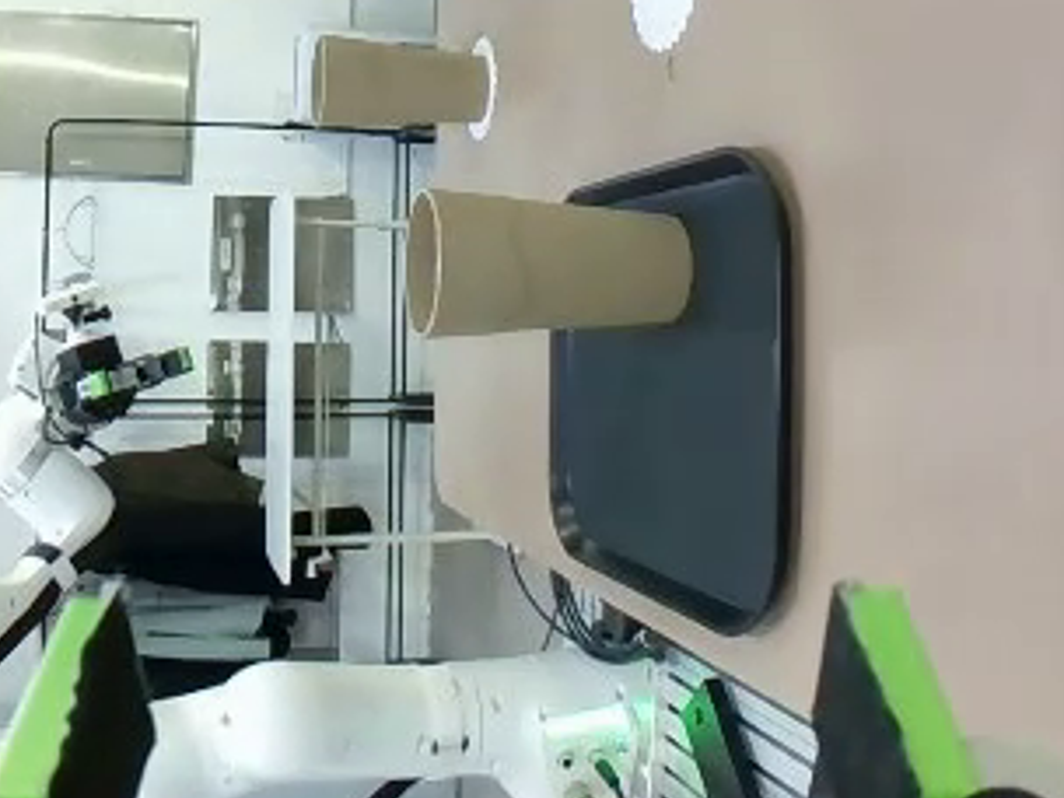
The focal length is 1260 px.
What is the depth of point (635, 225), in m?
0.72
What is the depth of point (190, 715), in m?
1.07
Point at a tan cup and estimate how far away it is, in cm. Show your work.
Location: (495, 264)
Edges: (407, 262), (691, 262)
Apparent size = 691 - 407 = 284 px
Physical size ≈ 16.9 cm
Distance from the camera = focal length · physical size / apparent size = 1260 · 16.9 / 284 = 75.0 cm
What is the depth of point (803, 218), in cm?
60.7
